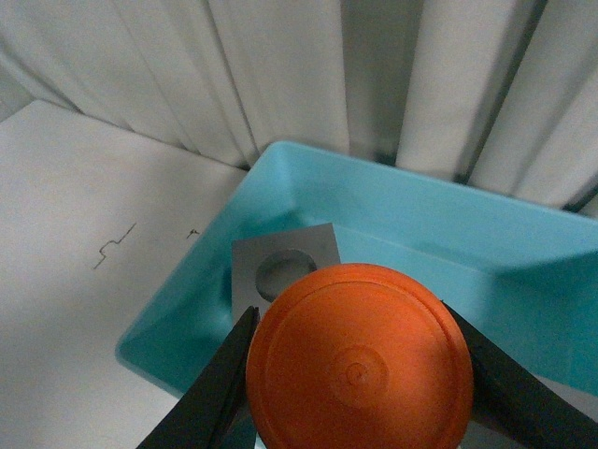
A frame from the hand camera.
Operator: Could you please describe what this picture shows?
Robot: A dark gripper holds a round, shiny orange object above a blue container with a grey block inside, beside a pale curtain.
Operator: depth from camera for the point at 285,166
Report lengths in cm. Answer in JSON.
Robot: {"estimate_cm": 38.0}
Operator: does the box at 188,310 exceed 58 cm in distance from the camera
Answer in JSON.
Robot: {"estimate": false}
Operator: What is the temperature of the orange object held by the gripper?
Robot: The photo cannot show that.
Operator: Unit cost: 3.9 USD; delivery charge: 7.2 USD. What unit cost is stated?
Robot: 3.9 USD
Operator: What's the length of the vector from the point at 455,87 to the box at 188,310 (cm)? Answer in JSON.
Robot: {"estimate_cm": 25.8}
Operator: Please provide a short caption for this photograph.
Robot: Gripper holding a round orange object
